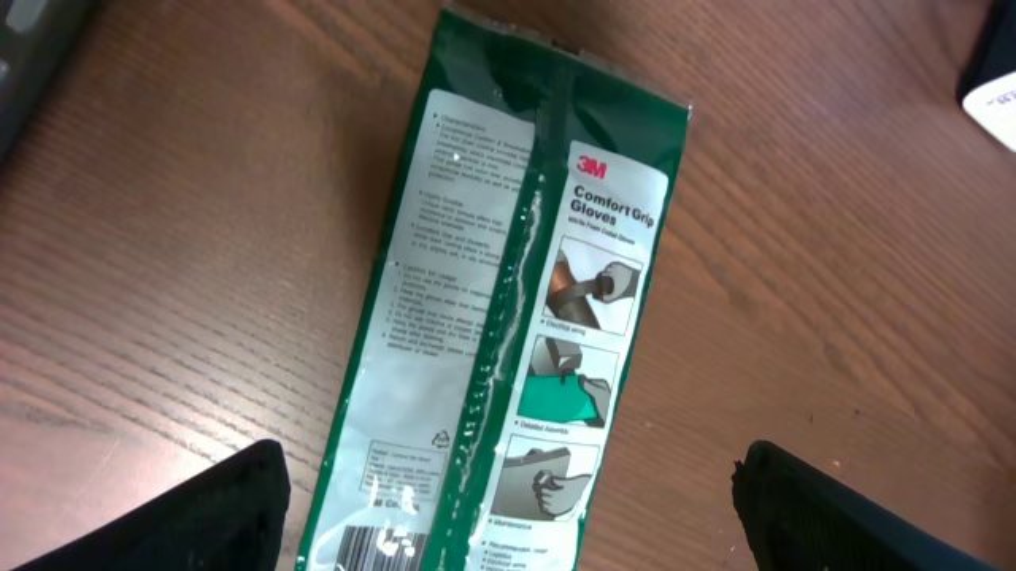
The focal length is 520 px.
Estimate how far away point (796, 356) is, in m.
0.313
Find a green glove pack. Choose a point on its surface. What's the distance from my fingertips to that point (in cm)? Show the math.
Where the fingertips would meet: at (507, 468), depth ≈ 9.5 cm
Green glove pack: at (545, 148), depth ≈ 24.1 cm
Forward = object depth − fingertip depth = 24.1 − 9.5 = 14.6 cm
Right of the fingertips ≈ 1.6 cm
Down from the fingertips ≈ -9.8 cm
Distance = √(forward² + right² + down²) = √(14.6² + 1.6² + (-9.8)²) = 17.7 cm
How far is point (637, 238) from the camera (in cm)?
26.0
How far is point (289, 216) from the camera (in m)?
0.223
